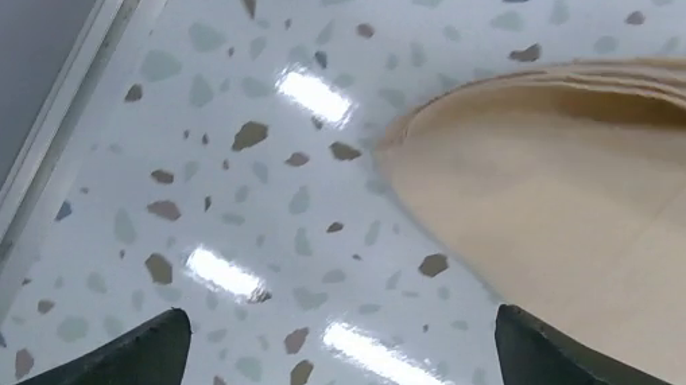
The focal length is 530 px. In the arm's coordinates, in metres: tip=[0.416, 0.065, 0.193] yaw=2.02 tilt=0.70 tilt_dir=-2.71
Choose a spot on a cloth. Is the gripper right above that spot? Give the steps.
Cloth: at (616, 195)
Where the gripper would land: (352, 226)
Error right in the picture ≈ 0.169 m
Error up in the picture ≈ 0.019 m
Picture right, in the arm's axes = (cos(yaw), sin(yaw)) = (cos(2.02), sin(2.02)) = (-0.434, 0.901)
Picture up, in the arm's axes = (-sin(yaw), cos(yaw)) = (-0.901, -0.434)
Move = error right × picture right + error up × picture up = 0.169 × (-0.434, 0.901) + 0.019 × (-0.901, -0.434) = (-0.090, 0.144) m
New position = tip + move = (0.416, 0.065) + (-0.090, 0.144) = (0.326, 0.209) m
Length of the move = √((-0.090)² + 0.144²) = 0.170 m
Lined up (within 0.02 m)? 0.170 ≥ 0.02, so no
